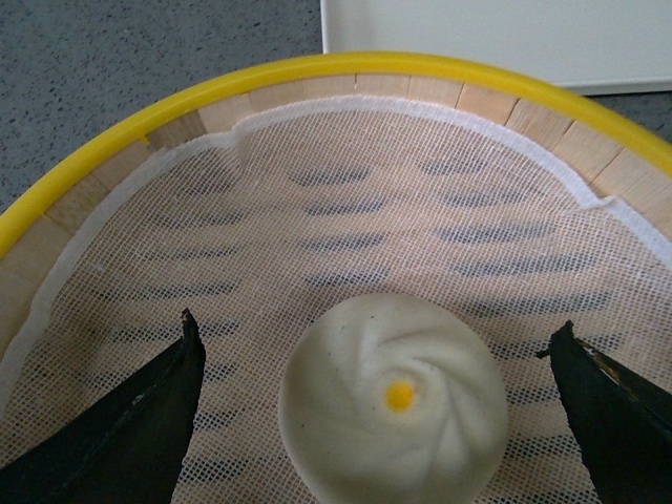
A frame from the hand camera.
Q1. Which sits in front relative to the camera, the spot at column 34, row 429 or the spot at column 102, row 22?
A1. The spot at column 34, row 429.

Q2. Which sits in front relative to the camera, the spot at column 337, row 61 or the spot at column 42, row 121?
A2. The spot at column 337, row 61.

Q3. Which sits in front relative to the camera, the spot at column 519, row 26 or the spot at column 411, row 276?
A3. The spot at column 411, row 276.

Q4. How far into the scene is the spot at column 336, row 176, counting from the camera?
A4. 0.150 metres.

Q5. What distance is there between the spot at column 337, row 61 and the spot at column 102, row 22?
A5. 0.194 metres.

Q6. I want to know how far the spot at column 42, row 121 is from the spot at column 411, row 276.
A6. 0.203 metres.

